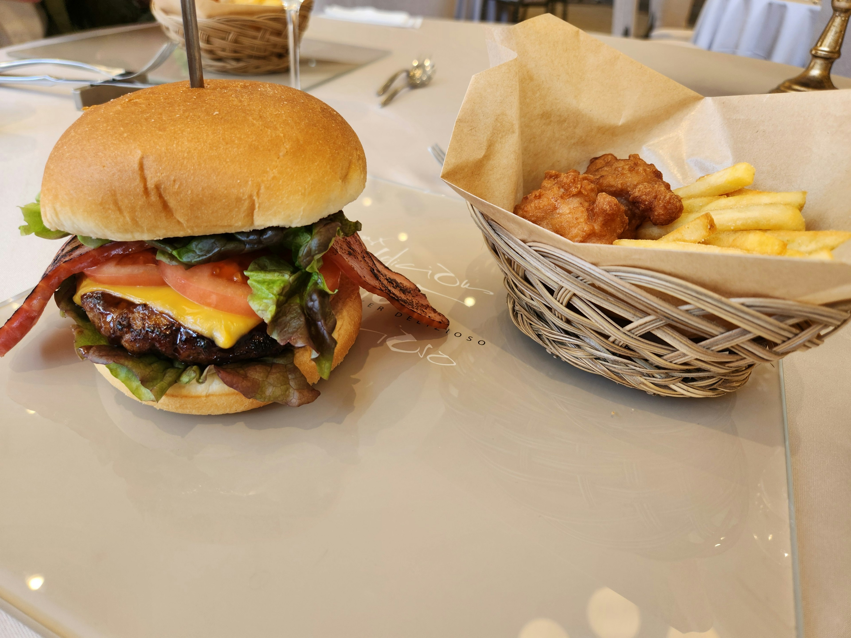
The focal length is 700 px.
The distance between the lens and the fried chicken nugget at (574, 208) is 25.8 cm.
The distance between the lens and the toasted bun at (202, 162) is 22.7 cm.
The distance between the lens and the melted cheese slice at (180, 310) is 24.2 cm.
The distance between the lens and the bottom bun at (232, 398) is 24.8 cm.
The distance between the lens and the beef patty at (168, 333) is 24.2 cm.
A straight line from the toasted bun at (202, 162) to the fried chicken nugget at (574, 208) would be 13.2 cm long.
